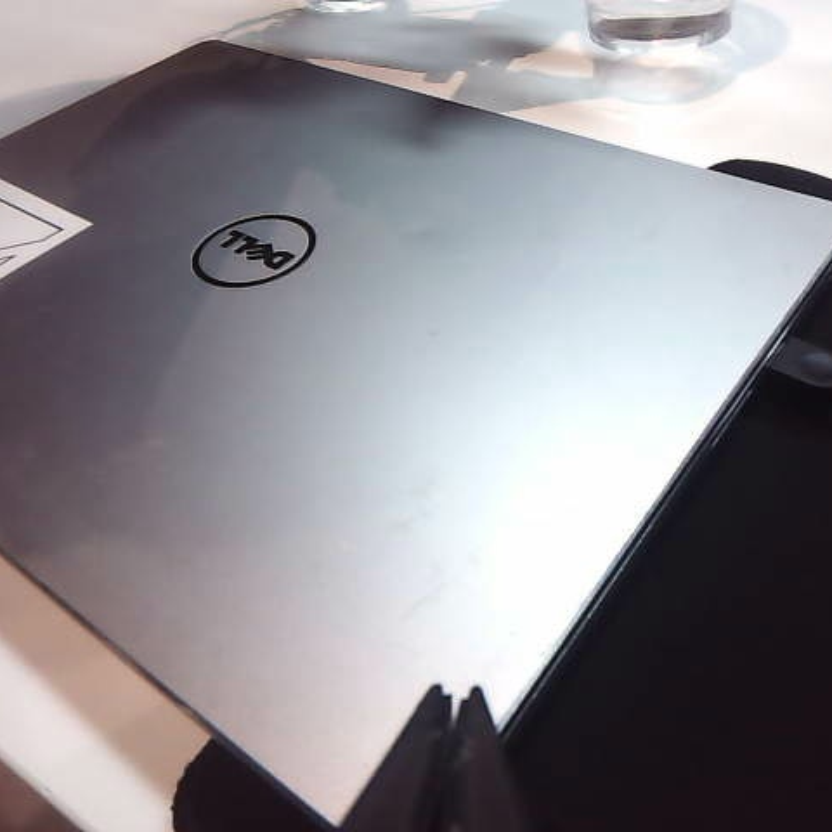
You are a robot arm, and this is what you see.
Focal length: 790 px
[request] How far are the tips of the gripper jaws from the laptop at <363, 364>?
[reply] 0.139 metres.
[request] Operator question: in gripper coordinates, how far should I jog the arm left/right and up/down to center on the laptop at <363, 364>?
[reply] Left 0.041 metres, then down 0.021 metres.
